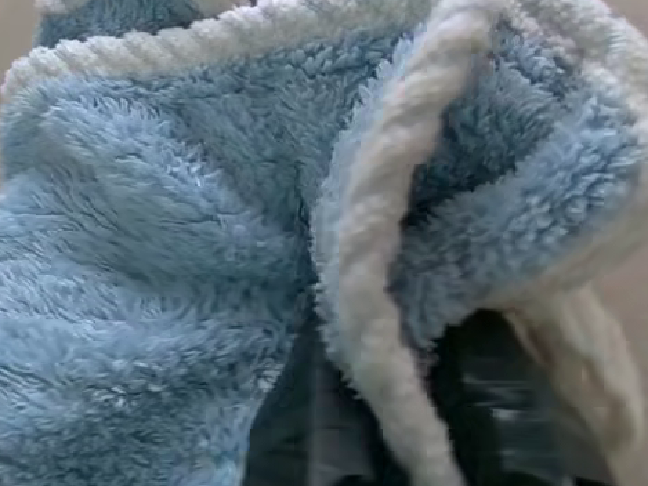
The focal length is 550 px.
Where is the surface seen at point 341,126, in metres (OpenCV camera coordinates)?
(0.002, -0.016, 0.074)

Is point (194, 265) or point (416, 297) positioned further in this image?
point (194, 265)

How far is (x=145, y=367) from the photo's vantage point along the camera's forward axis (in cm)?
8.0

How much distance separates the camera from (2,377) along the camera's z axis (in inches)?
3.17

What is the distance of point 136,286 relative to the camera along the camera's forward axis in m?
0.088

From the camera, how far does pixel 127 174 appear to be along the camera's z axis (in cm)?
8.3

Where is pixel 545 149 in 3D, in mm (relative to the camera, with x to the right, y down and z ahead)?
(26, -11, 63)

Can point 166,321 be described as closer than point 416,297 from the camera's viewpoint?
No

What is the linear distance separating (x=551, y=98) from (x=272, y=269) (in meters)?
0.046

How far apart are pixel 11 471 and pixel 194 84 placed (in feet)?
0.202

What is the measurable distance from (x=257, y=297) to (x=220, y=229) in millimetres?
12

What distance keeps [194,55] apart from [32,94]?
3.0 centimetres

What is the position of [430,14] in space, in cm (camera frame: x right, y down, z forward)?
(1.3, -2.8, 6.6)

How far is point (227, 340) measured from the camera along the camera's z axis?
0.083 m

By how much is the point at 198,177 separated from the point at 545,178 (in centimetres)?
4.9

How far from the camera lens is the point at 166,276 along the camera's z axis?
8.7 cm

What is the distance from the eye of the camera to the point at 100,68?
87 mm

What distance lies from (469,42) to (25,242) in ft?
0.249

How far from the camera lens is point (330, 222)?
2.57 inches

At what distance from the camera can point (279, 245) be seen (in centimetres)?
8.4

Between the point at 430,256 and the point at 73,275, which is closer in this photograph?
the point at 430,256
